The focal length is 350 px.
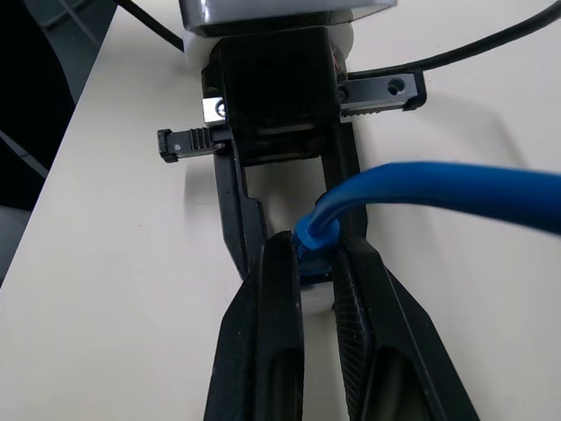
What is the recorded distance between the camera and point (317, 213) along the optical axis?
0.07 metres

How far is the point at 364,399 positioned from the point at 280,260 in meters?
0.03

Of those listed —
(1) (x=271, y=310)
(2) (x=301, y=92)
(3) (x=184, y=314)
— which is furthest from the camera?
(3) (x=184, y=314)

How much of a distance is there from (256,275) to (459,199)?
0.04 m

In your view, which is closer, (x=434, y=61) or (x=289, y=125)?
(x=289, y=125)

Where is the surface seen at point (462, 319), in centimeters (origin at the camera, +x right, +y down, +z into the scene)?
(7.6, 4.5, 14.1)

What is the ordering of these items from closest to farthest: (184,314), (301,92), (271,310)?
(271,310)
(301,92)
(184,314)

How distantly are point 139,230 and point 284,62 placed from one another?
108mm

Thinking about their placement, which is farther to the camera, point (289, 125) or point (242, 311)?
point (289, 125)

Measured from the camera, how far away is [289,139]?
12.2 cm

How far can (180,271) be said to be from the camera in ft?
0.52

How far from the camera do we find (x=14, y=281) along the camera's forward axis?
162mm

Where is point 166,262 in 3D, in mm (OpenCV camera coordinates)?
(-50, 24, 159)

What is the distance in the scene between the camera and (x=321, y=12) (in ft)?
0.26

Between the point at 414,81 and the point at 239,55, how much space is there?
6.1 cm

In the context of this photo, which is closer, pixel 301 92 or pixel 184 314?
pixel 301 92

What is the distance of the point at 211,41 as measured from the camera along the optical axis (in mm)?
100

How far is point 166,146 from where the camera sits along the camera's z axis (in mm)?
131

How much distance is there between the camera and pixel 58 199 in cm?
17.8

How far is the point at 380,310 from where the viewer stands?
0.06 meters

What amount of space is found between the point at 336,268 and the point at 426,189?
36mm

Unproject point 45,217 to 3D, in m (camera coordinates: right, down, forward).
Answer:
(-0.119, 0.003, 0.175)

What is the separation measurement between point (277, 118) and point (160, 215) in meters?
0.09
